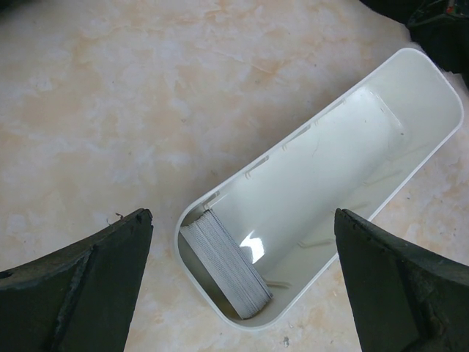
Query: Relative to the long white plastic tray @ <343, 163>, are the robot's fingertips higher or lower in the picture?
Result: Lower.
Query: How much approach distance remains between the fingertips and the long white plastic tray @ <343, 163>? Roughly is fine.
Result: Approximately 17 cm.
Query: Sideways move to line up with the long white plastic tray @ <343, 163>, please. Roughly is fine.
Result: 12 cm right.
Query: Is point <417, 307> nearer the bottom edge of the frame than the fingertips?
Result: Yes.
